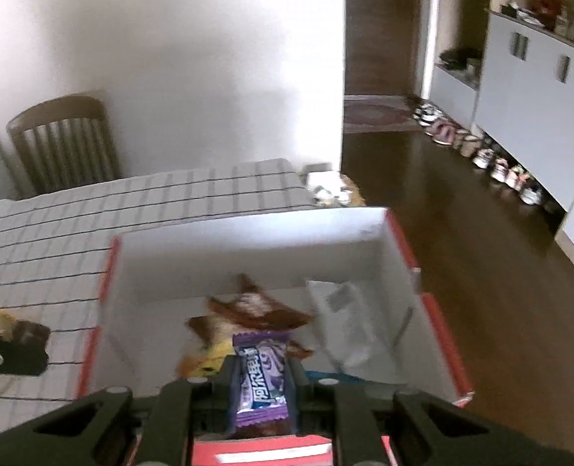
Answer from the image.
I need to know: is point x=175, y=453 nearer the camera than point x=64, y=299 is?
Options: No | Yes
=> Yes
Camera-to-point x=175, y=415 range?
Options: 2.1 cm | 7.2 cm | 3.8 cm
=> 7.2 cm
Where along the depth axis is point x=57, y=359, counting from the camera?
Options: 34.5 cm | 18.4 cm | 9.8 cm
=> 34.5 cm
What's the depth to point x=204, y=156?
Options: 130.2 cm | 228.0 cm | 74.3 cm | 42.4 cm
=> 130.2 cm
depth of point x=553, y=367
Options: 239.6 cm | 359.5 cm | 106.4 cm | 159.6 cm
=> 106.4 cm
